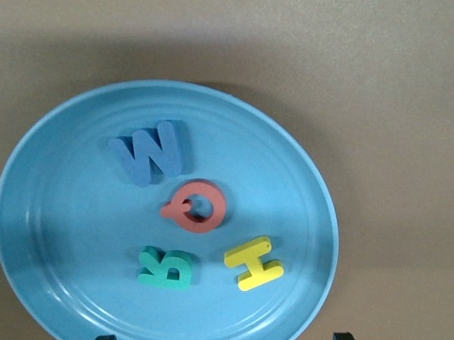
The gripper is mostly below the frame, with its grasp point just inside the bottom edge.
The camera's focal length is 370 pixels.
Question: Tell me the sideways distance I'd have to cover to line up with the blue plate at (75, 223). Answer in a sentence.
Answer: That's 97 mm to the left.

Question: Tell me the along-axis distance from the gripper's tips to the blue plate. Answer in a sentence.
Answer: The blue plate is 68 mm ahead.

Question: What's the image-vertical offset of the blue plate from the gripper's line in the wrist camera? Answer in a sentence.
Answer: Shift 41 mm up to line up.

